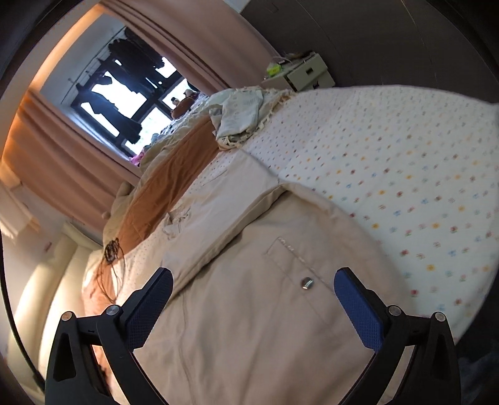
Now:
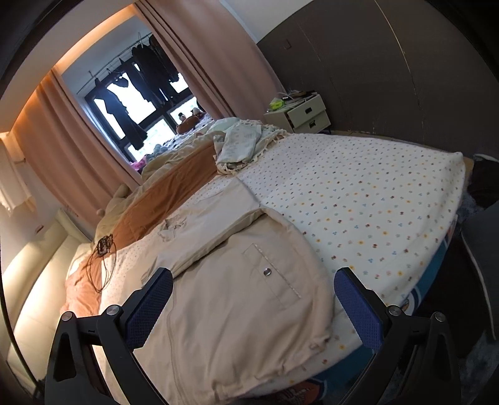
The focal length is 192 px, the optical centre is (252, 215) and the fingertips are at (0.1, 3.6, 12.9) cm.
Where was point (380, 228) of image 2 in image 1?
[455, 201]
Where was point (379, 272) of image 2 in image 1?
[465, 270]
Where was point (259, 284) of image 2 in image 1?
[295, 302]
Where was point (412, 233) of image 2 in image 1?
[491, 208]
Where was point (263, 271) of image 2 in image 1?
[299, 281]
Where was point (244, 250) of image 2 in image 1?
[266, 249]
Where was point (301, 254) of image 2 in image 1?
[358, 253]
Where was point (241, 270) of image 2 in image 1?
[265, 280]
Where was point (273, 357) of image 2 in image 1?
out of view
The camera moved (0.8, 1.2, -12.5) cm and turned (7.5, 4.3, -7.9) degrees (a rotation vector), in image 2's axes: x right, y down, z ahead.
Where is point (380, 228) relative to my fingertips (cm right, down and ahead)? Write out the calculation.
Same point in image 1: (455, 201)
Lens distortion: too large to triangulate
Estimated depth ~ 26.5 cm
Right of the camera ~ 21.2 cm
Down from the camera ~ 2.1 cm
Offset = (right, down, depth) - fingertips = (21.2, 2.1, 26.5) - (0.1, 3.6, 12.9) = (21.1, -1.5, 13.6) cm
Would the fingertips close on that exact spot? no
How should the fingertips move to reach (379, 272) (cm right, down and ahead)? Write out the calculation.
Same point in image 1: (465, 270)
Lens distortion: too large to triangulate
Estimated depth ~ 21.9 cm
Right of the camera ~ 18.0 cm
Down from the camera ~ 8.1 cm
Offset = (right, down, depth) - fingertips = (18.0, 8.1, 21.9) - (0.1, 3.6, 12.9) = (17.9, 4.5, 9.0) cm
Would the fingertips close on that exact spot? no
